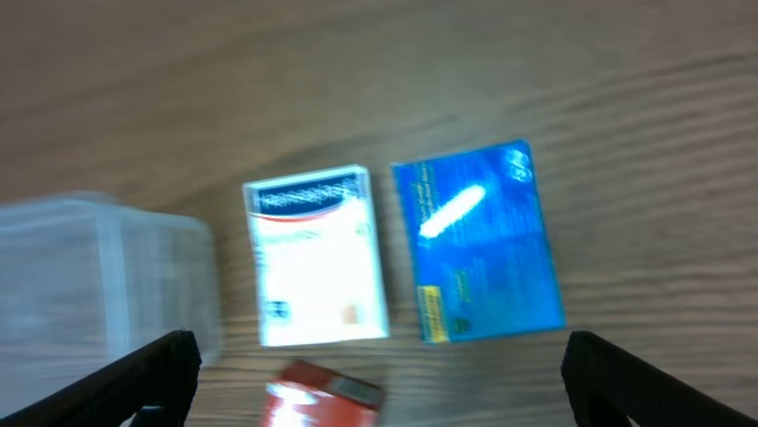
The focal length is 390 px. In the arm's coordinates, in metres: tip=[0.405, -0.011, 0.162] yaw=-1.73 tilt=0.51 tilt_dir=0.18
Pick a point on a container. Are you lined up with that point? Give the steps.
Container: at (109, 272)
Where the gripper would land: (418, 280)
Gap right in the picture ≈ -0.162 m
Gap up in the picture ≈ 0.006 m
Picture right, in the arm's axes = (cos(yaw), sin(yaw)) = (cos(-1.73), sin(-1.73)) = (-0.159, -0.987)
Picture up, in the arm's axes = (-sin(yaw), cos(yaw)) = (0.987, -0.159)
Move = gap right × picture right + gap up × picture up = -0.162 × (-0.159, -0.987) + 0.006 × (0.987, -0.159) = (0.032, 0.159) m
Goal = tip + move = (0.405, -0.011) + (0.032, 0.159) = (0.437, 0.148) m
Distance to move = √(0.032² + 0.159²) = 0.162 m
Lined up (within 0.02 m)? 0.162 ≥ 0.02, so no
